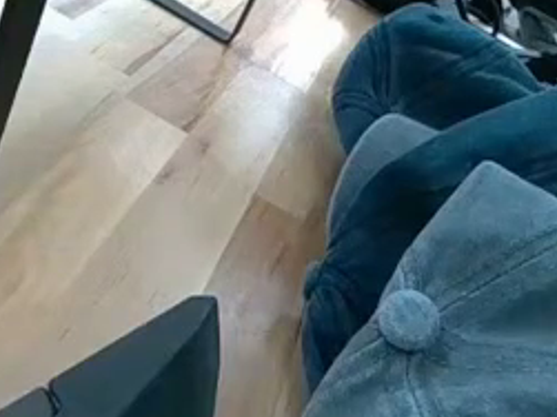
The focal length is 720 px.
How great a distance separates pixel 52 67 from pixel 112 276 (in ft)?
0.416

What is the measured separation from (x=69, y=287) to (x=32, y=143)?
0.246 ft

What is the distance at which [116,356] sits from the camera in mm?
83

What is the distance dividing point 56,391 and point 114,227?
216mm

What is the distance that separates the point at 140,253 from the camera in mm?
283

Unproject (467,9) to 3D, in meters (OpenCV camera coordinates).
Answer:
(0.188, -0.197, 0.704)

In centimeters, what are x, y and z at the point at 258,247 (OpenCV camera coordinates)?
(-0.8, 1.7, 31.8)

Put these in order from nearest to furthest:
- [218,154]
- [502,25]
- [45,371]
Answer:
[45,371] < [218,154] < [502,25]

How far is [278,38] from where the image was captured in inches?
19.04

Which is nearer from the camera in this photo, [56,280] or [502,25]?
[56,280]

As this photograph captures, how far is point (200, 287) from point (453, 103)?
0.700 feet

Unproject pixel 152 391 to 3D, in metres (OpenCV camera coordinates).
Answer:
(-0.013, 0.020, 0.077)

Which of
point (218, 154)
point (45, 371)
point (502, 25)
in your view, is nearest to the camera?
point (45, 371)

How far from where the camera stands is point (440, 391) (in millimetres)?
159

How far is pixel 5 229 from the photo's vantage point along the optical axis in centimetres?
26.1

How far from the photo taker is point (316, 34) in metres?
0.525

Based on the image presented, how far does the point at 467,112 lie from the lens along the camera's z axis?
422 mm

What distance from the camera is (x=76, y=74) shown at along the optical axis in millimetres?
348

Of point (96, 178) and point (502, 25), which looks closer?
point (96, 178)

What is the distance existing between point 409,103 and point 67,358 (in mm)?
256

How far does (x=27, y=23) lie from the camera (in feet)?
0.538

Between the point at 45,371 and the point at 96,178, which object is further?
the point at 96,178

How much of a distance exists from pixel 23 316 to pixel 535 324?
160 millimetres
